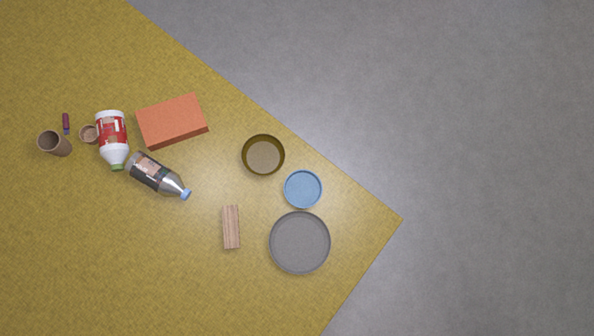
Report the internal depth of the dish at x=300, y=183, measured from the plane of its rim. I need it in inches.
Roughly 0.6 inches
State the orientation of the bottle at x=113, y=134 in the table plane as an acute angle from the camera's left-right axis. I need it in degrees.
Roughly 77 degrees
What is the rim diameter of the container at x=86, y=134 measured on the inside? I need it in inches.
Roughly 1.6 inches
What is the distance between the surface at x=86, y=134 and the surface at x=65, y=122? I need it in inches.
Roughly 2.3 inches
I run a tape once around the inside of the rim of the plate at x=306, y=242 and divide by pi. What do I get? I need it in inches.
Roughly 5.9 inches
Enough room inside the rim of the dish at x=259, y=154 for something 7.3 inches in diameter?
No
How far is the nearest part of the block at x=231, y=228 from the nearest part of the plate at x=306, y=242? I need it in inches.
Roughly 2.7 inches
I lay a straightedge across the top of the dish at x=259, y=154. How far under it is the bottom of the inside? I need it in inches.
Roughly 1.0 inches
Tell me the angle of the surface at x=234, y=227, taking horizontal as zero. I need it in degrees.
Roughly 1 degree
